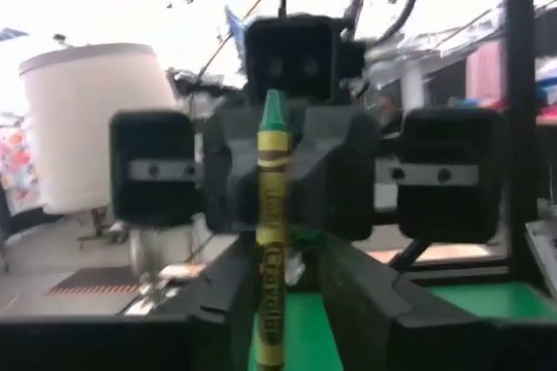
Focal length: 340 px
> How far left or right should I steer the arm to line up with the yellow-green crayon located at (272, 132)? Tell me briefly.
Best guess: 6mm to the left.
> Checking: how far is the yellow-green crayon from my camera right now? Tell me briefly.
Depth: 96mm.
